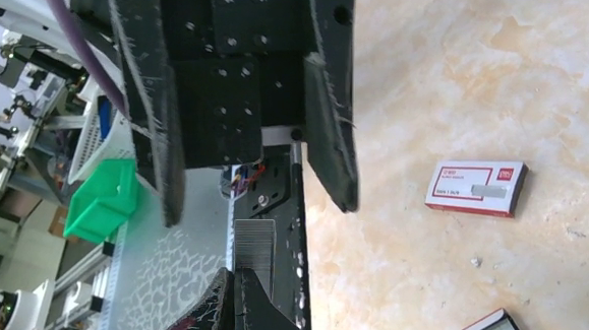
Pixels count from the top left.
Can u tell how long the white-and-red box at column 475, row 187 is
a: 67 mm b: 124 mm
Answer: a
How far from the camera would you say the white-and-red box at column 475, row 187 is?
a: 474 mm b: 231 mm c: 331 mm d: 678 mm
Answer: c
